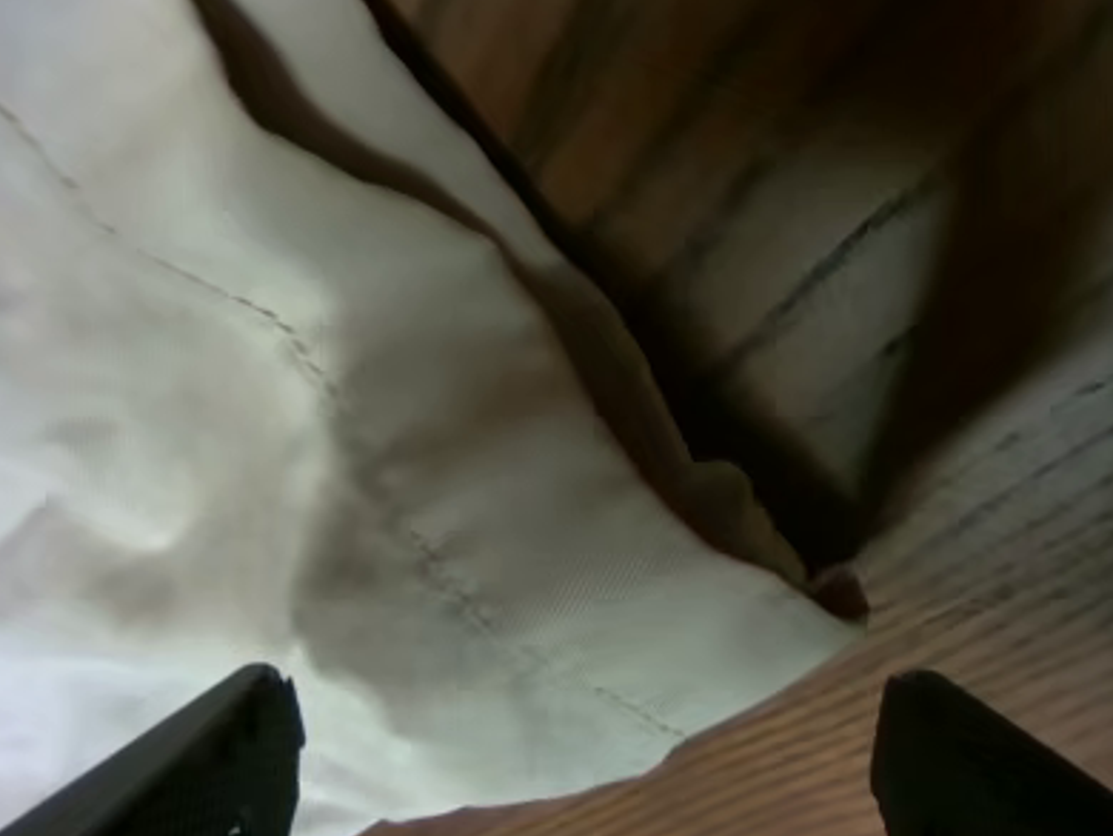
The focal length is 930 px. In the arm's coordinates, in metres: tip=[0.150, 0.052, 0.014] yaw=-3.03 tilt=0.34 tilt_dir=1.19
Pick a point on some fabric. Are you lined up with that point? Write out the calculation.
Fabric: at (146, 426)
Spot straight below the gripper: (593, 666)
Gap right in the picture ~ -0.055 m
Gap up in the picture ~ 0.014 m
Picture right, in the arm's axes = (cos(yaw), sin(yaw)) = (cos(-3.03), sin(-3.03)) = (-0.994, -0.111)
Picture up, in the arm's axes = (-sin(yaw), cos(yaw)) = (0.111, -0.994)
Move = gap right * picture right + gap up * picture up = -0.055 * (-0.994, -0.111) + 0.014 * (0.111, -0.994) = (0.056, -0.008) m
New position = tip + move = (0.150, 0.052) + (0.056, -0.008) = (0.206, 0.044) m
Length of the move = sqrt(0.056**2 + (-0.008)**2) = 0.057 m
Lined up (within 0.02 m)? 0.057 >= 0.02, so no
